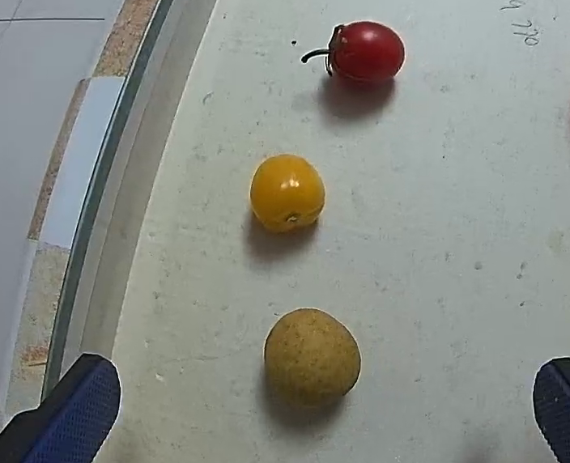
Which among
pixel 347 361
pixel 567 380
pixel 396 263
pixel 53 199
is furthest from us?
pixel 53 199

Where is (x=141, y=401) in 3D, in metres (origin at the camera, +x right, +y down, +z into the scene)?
(-0.047, 0.054, 0.149)

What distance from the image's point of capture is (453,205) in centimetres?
15.0

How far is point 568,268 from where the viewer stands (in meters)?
0.142

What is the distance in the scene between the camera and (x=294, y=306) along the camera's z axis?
0.149 m

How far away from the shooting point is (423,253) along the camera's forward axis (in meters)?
0.148

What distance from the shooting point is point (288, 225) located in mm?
144

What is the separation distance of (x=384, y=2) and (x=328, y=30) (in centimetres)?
2.5

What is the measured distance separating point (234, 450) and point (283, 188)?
8.1cm

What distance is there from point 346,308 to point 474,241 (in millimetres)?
45

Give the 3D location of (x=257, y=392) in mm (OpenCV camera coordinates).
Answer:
(-9, 48, 145)

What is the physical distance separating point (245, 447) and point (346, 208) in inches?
3.16

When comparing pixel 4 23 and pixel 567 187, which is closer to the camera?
pixel 567 187

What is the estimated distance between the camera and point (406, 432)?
137 mm

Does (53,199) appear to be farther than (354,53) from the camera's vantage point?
Yes

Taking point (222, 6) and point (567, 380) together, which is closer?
point (567, 380)

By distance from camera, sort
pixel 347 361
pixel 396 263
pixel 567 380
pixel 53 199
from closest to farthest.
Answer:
pixel 567 380 → pixel 347 361 → pixel 396 263 → pixel 53 199

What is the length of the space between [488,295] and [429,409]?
0.039 metres

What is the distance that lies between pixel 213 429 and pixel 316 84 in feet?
0.384

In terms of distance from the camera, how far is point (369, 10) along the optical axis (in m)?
0.169

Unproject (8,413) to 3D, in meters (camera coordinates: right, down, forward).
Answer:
(-0.103, 0.067, 0.156)

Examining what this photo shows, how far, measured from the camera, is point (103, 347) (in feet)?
0.484

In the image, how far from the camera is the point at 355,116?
6.30 inches
